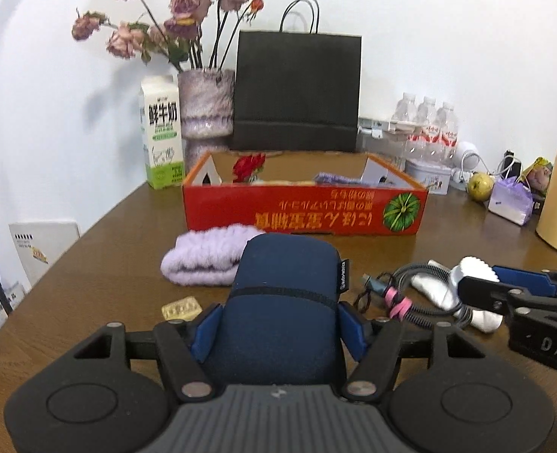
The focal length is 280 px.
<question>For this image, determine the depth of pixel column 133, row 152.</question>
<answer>roughly 66.7 cm</answer>
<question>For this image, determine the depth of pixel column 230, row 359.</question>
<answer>roughly 11.5 cm</answer>
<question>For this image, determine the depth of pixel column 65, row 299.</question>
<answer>roughly 22.6 cm</answer>
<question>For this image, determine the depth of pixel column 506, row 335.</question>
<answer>roughly 19.0 cm</answer>
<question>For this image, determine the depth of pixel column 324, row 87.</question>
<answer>roughly 51.1 cm</answer>
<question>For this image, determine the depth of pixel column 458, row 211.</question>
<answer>roughly 49.0 cm</answer>
